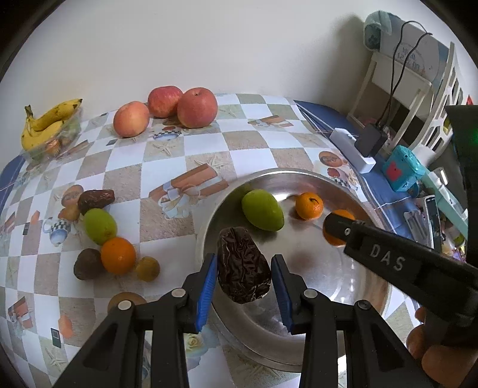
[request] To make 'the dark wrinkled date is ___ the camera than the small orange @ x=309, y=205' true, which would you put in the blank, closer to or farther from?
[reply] closer to
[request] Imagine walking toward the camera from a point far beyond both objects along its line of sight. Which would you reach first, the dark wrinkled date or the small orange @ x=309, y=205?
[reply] the small orange
